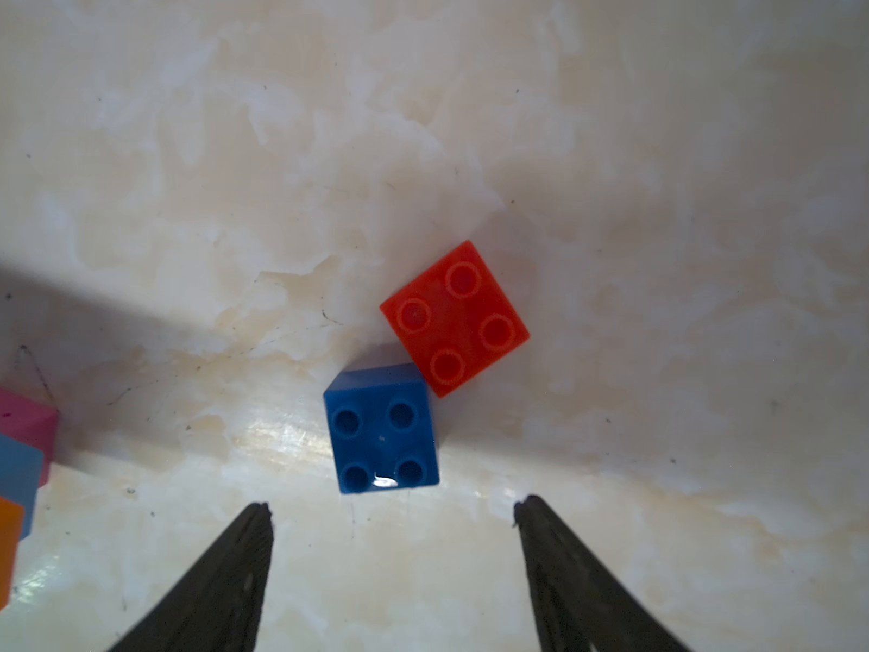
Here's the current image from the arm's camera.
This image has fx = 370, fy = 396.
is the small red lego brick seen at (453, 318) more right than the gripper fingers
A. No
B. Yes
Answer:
B
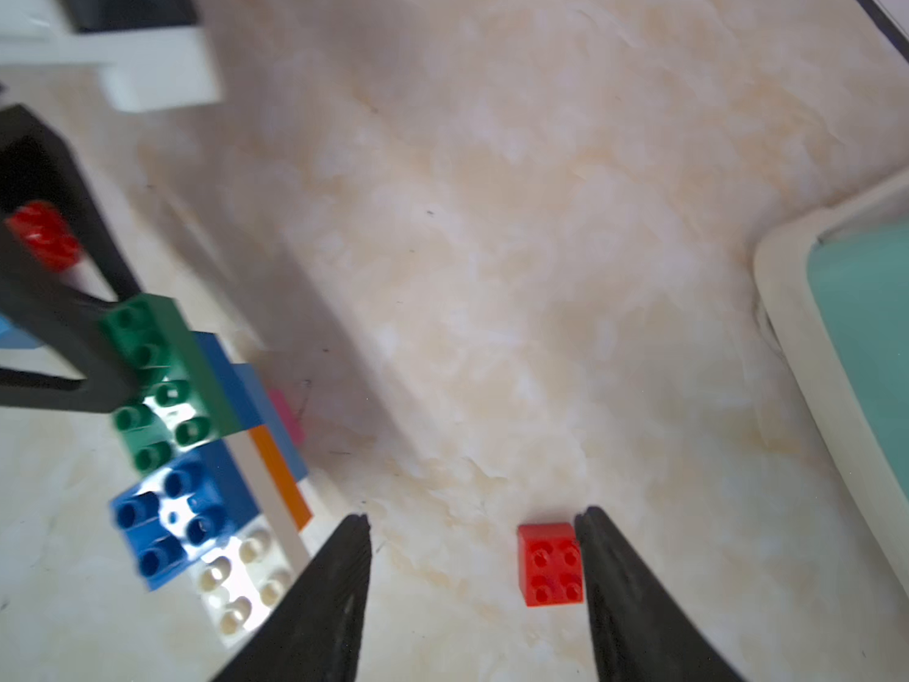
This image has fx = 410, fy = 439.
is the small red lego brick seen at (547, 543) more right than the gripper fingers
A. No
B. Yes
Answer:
B
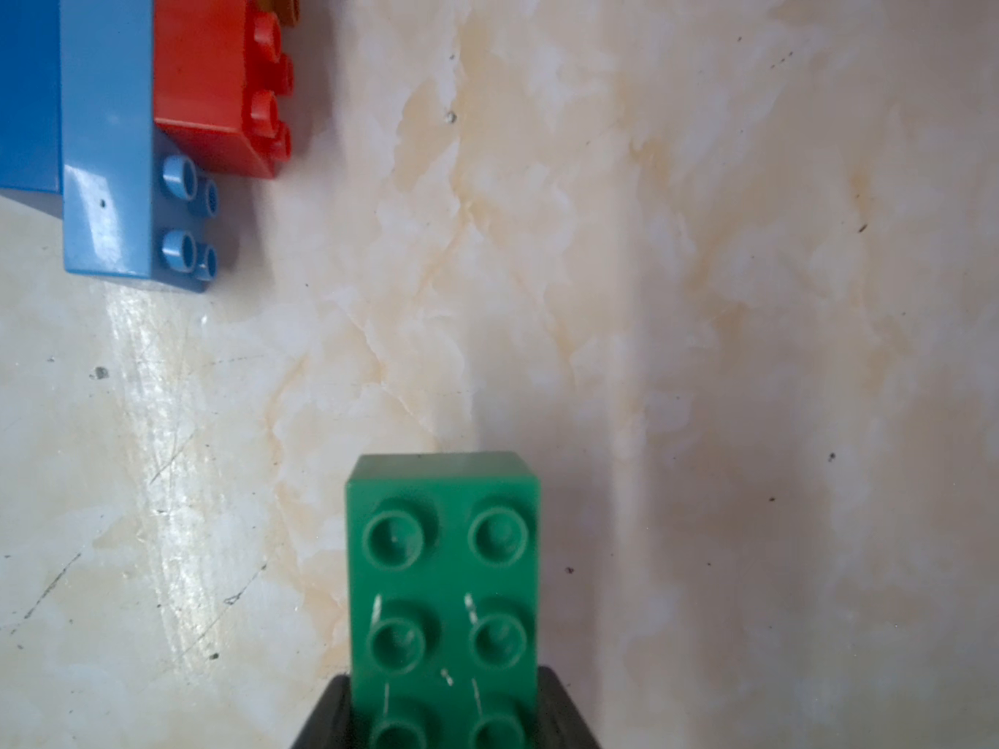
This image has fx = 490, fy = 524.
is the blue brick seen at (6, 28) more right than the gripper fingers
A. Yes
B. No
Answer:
B
